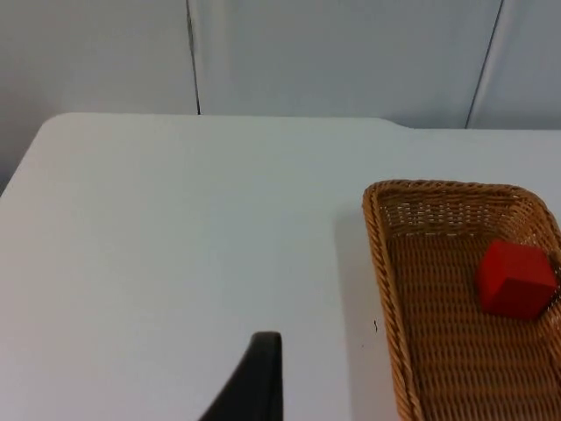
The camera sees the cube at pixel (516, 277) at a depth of 472 millimetres.
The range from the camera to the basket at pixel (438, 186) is 567 millimetres.
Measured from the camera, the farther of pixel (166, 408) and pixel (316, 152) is pixel (316, 152).
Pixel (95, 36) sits 695 millimetres from the camera.
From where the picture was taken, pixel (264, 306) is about 522 millimetres away.
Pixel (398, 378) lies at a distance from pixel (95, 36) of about 563 millimetres.
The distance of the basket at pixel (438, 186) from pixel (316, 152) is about 205 millimetres.
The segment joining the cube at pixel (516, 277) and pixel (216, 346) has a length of 271 millimetres.
